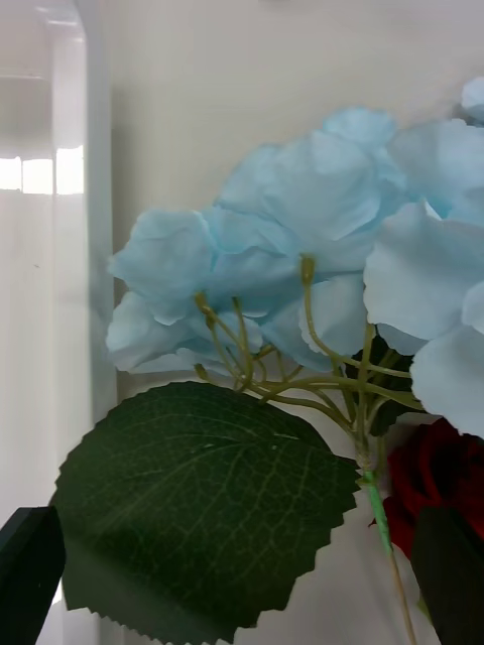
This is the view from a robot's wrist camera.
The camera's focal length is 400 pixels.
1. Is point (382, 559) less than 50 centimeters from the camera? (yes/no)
Yes
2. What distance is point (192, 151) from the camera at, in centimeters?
Roughly 18.5 centimeters.
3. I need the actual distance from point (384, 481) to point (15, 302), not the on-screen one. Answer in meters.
Close to 0.187 meters.
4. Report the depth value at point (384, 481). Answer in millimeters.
Point (384, 481) sits about 188 millimeters away.
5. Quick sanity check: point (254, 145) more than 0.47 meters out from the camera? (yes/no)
No
